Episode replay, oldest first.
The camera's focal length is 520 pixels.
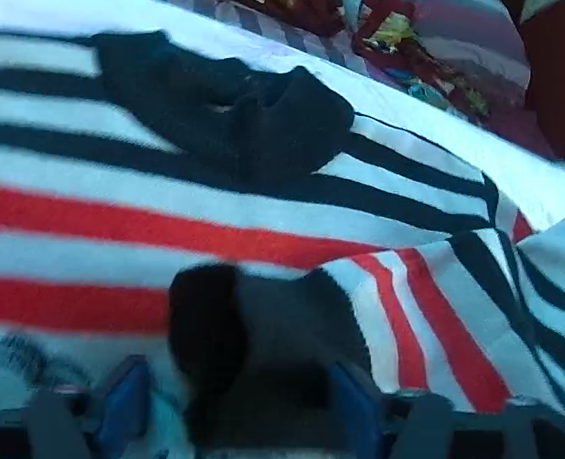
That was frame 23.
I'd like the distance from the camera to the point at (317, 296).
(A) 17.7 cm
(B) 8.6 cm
A
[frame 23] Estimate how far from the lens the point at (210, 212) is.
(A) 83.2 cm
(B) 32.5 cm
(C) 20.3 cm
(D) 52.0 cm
C
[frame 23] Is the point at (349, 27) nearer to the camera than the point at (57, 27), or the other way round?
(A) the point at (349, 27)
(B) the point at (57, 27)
B
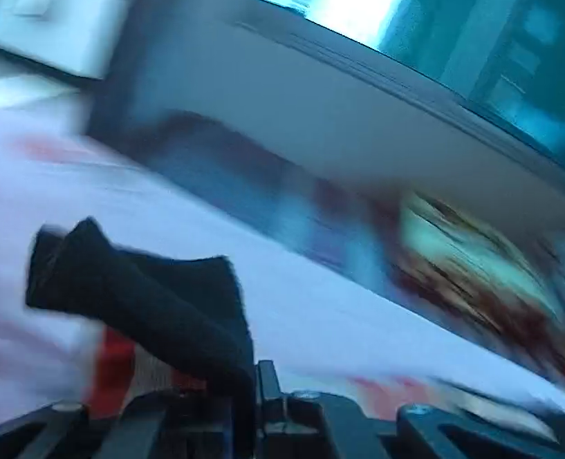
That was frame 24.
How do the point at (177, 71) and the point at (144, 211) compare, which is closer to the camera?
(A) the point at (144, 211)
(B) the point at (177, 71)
A
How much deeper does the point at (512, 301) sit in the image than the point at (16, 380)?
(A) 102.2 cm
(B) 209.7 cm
A
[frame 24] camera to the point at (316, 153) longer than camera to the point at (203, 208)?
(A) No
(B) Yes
B
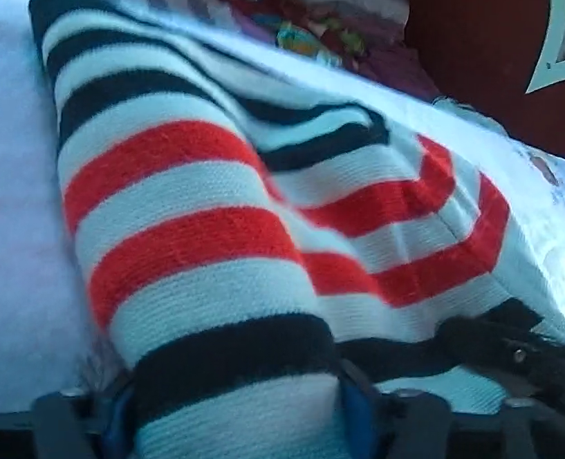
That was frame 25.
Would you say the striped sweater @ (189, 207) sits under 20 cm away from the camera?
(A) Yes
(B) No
A
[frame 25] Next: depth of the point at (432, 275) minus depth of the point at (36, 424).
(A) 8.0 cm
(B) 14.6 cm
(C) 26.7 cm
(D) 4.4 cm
B
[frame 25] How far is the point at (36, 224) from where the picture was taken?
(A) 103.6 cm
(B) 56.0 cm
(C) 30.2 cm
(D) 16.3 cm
D
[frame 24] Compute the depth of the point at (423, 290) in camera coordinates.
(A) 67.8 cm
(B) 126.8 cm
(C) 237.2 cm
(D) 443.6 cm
B
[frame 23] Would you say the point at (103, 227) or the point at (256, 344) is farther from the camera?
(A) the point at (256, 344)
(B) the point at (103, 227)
B
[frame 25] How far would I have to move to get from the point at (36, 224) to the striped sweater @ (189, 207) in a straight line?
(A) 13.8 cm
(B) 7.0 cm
B
